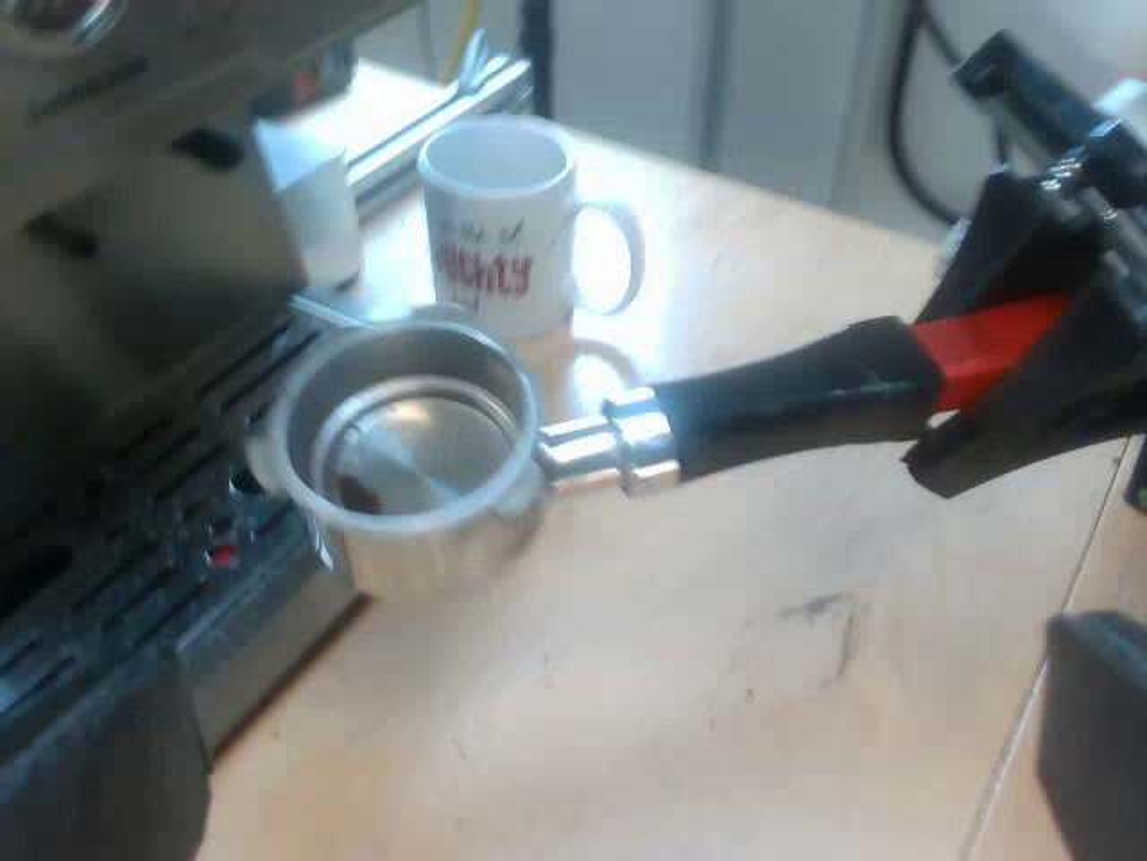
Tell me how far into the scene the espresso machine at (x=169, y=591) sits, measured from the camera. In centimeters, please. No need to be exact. Its depth is about 40 cm.
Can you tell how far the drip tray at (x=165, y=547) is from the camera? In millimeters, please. I'd estimate 417 mm.
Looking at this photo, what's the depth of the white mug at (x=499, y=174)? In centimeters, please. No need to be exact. Roughly 61 cm from the viewpoint.
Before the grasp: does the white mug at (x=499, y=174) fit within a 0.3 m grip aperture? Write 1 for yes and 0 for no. 1
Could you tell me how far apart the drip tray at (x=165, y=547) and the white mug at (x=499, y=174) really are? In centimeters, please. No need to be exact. Best guess: 29 cm.
